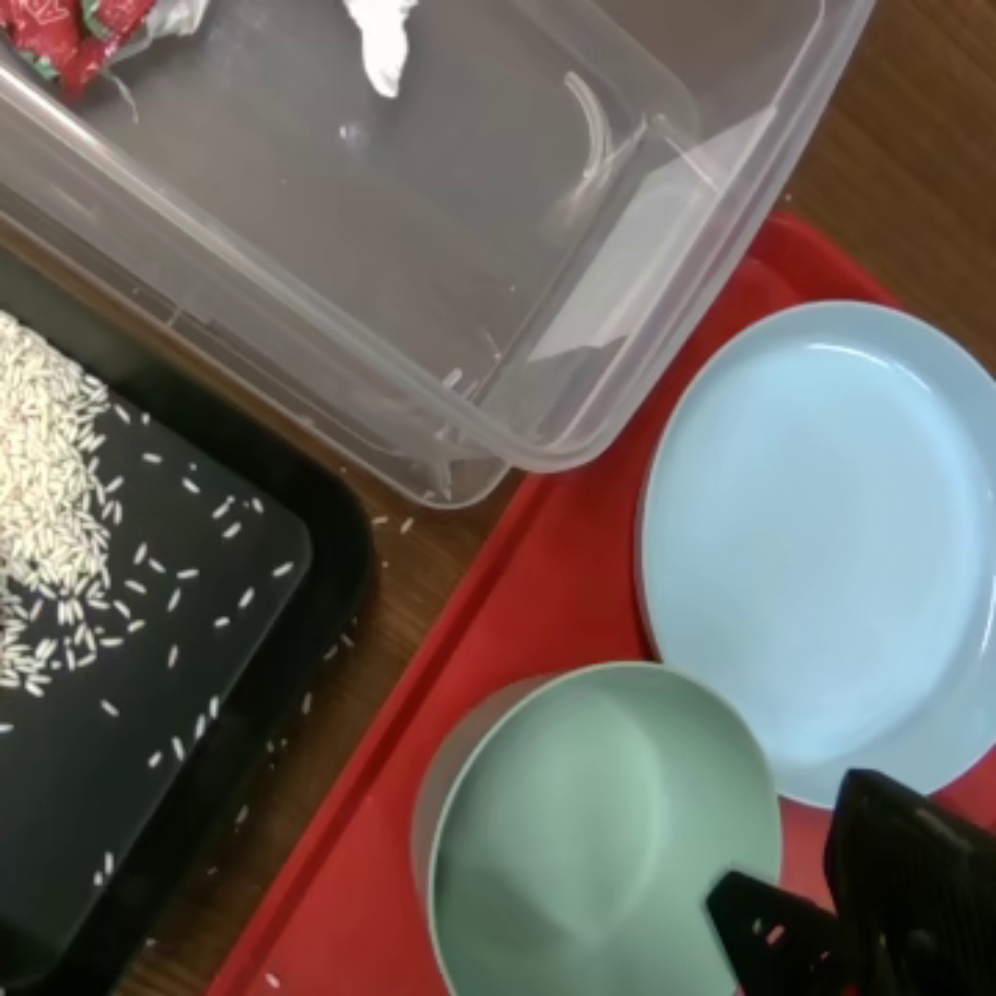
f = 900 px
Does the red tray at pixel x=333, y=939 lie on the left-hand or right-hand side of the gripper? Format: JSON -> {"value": "left"}
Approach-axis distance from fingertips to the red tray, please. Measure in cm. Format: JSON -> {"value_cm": 12.4}
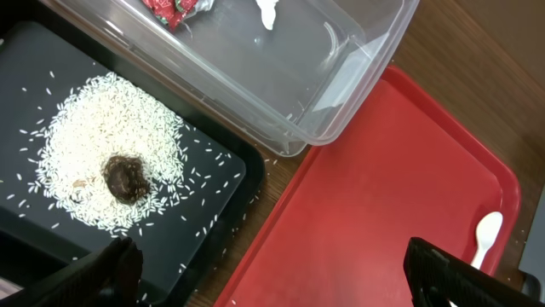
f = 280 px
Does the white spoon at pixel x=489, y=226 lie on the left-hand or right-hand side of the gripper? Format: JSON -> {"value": "right"}
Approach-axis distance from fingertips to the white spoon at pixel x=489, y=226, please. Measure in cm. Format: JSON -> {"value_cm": 21.6}
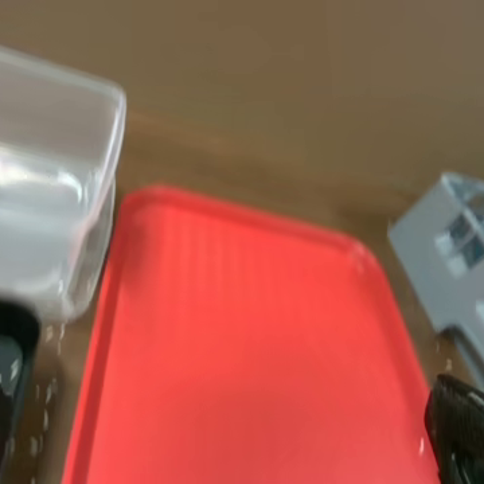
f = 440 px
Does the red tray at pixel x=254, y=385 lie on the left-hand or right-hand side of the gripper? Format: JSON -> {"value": "right"}
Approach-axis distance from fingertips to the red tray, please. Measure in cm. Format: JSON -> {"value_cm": 19.5}
